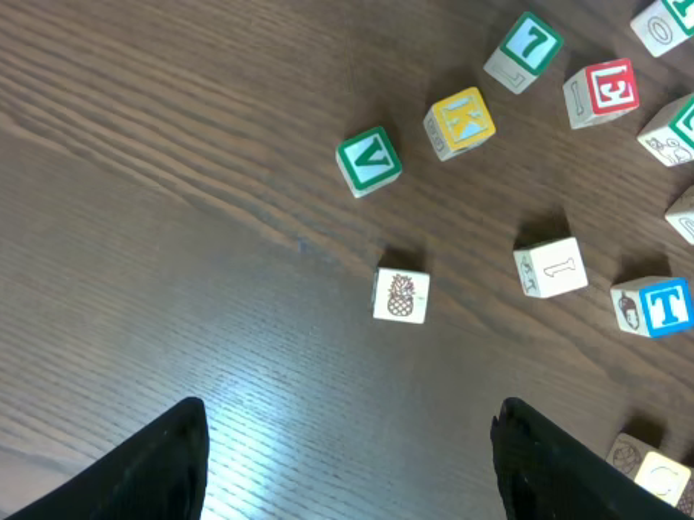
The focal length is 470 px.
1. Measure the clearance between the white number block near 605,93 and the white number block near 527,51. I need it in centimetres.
1.8
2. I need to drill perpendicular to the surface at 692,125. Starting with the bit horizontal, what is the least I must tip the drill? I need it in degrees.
88
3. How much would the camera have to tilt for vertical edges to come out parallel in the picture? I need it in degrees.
89
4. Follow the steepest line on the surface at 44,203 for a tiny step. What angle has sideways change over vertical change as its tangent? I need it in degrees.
90
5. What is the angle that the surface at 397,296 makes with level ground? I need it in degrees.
0
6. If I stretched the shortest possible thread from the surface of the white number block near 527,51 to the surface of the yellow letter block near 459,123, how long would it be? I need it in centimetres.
2.5
